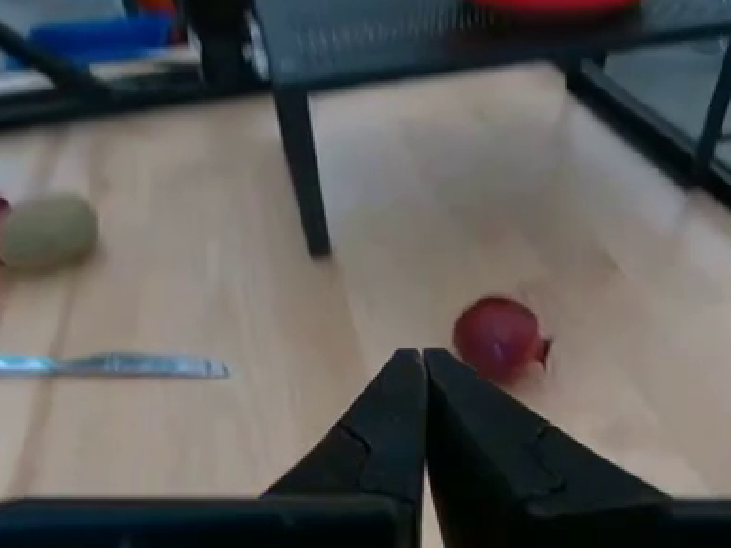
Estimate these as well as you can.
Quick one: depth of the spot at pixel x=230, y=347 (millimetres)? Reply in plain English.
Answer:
The range from the camera to the spot at pixel x=230, y=347 is 384 mm.
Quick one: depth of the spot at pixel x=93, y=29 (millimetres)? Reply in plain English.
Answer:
The range from the camera to the spot at pixel x=93, y=29 is 2414 mm.
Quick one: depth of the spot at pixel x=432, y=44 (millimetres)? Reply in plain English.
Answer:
The range from the camera to the spot at pixel x=432, y=44 is 391 mm.
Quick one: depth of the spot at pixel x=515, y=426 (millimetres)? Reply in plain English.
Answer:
The range from the camera to the spot at pixel x=515, y=426 is 73 mm.
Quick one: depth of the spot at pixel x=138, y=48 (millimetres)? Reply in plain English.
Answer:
The range from the camera to the spot at pixel x=138, y=48 is 2406 mm.
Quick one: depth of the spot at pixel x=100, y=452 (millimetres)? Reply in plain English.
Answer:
The range from the camera to the spot at pixel x=100, y=452 is 329 mm.
